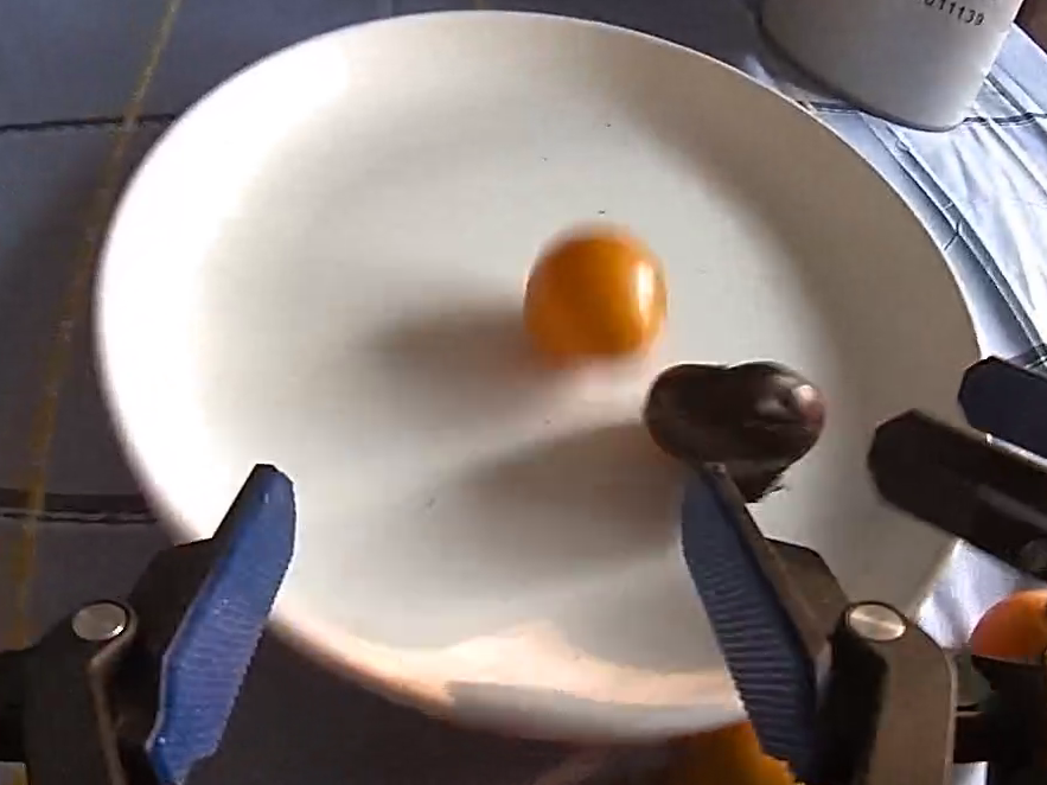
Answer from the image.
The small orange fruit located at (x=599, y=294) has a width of 3.6 cm.
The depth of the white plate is 20.8 cm.
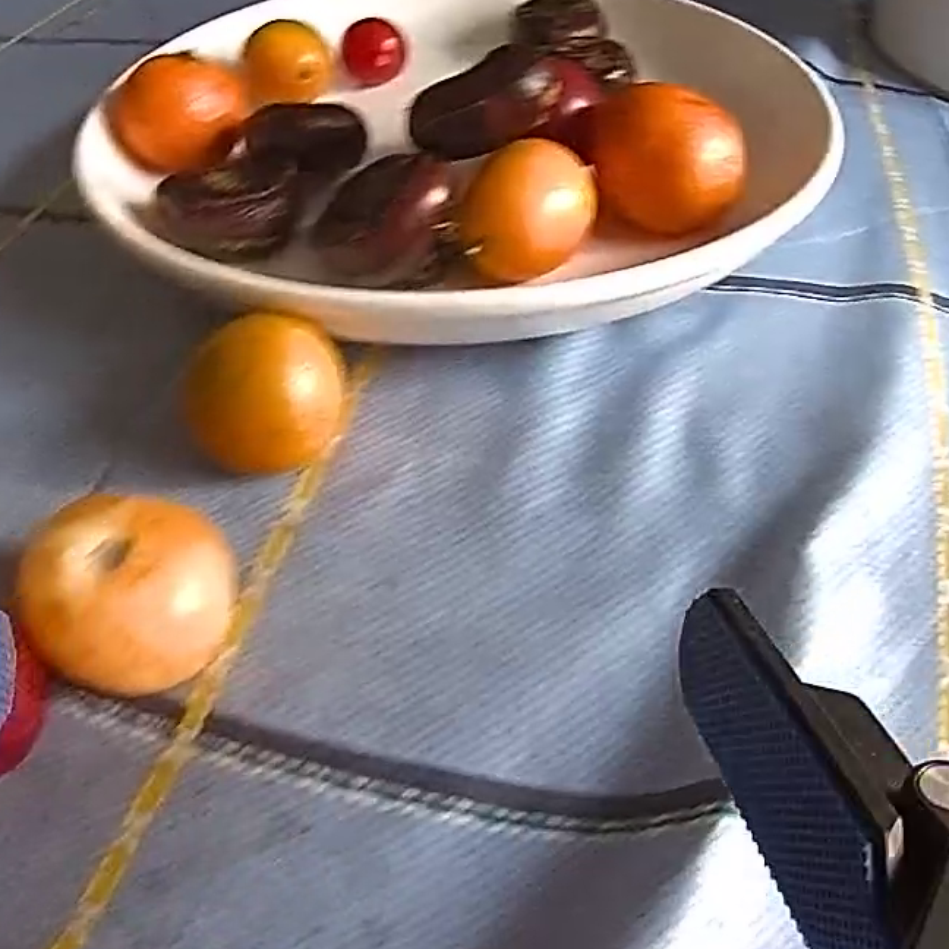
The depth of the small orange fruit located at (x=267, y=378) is 19.9 cm.
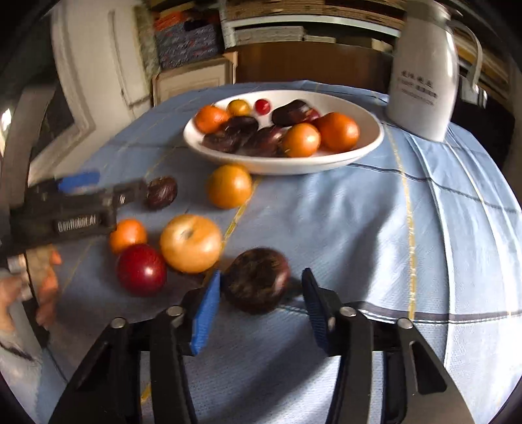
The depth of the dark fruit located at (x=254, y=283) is 11.0 cm.
